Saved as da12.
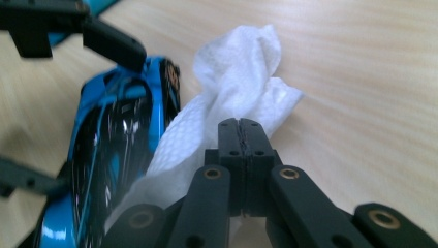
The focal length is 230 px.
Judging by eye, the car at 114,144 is 11.3 cm from the camera.
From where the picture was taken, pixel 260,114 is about 10.6 cm away.
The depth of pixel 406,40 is 14.1 cm.
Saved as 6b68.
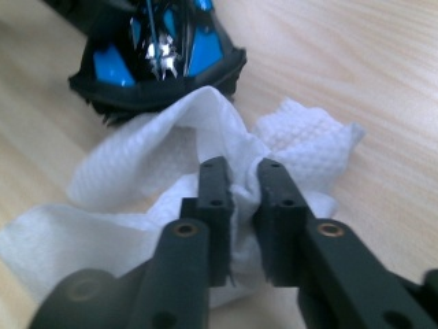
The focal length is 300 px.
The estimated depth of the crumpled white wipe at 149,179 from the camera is 10.7 cm.
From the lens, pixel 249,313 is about 9.9 cm away.
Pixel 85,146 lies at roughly 13.5 cm from the camera.
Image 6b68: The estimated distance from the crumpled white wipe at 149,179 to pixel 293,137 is 5.4 cm.
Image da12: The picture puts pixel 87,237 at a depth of 9.4 cm.
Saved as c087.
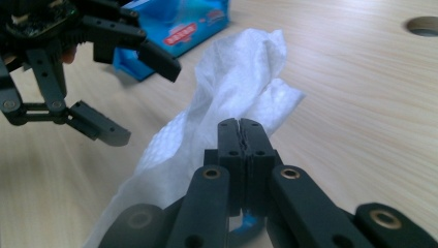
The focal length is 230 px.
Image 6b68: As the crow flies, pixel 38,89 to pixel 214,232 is 13.7 cm.
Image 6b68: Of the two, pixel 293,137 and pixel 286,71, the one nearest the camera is pixel 293,137.
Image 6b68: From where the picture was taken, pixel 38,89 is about 15.2 cm away.
